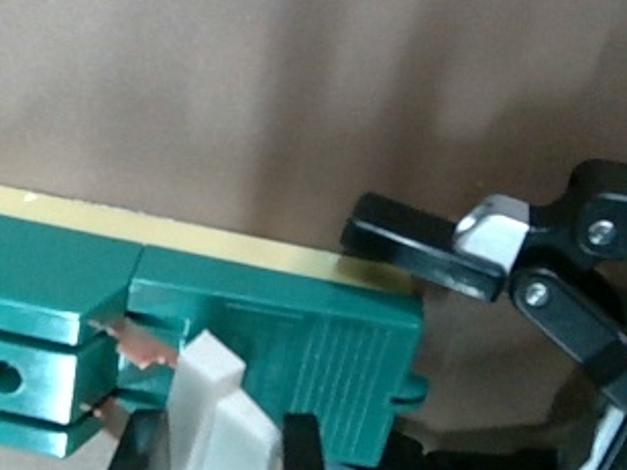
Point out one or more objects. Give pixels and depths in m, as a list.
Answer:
- load switch (62, 298): 0.161 m
- white handle (216, 440): 0.160 m

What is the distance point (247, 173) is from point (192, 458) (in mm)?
69

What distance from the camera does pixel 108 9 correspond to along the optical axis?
17.6 cm

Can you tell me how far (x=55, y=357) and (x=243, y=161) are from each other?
0.064 m

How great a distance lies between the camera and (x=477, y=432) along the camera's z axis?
0.752 ft

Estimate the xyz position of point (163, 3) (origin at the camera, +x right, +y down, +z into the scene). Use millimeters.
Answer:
(-35, -54, 176)

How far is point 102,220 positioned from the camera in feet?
0.626

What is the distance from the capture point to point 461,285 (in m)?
0.181

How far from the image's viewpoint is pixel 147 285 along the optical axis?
0.568 feet

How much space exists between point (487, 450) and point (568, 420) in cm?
2.4

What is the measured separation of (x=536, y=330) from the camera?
8.51 inches

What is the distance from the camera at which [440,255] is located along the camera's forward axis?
0.179 meters

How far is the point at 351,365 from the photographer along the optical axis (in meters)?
0.186

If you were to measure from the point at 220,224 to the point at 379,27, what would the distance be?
0.063 meters

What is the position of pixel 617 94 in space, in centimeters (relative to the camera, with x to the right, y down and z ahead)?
(7.1, -3.3, 18.9)

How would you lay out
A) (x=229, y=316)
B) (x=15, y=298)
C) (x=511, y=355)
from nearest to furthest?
(x=15, y=298)
(x=229, y=316)
(x=511, y=355)

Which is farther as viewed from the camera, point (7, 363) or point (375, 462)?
point (375, 462)

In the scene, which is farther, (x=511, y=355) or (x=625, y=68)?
(x=511, y=355)
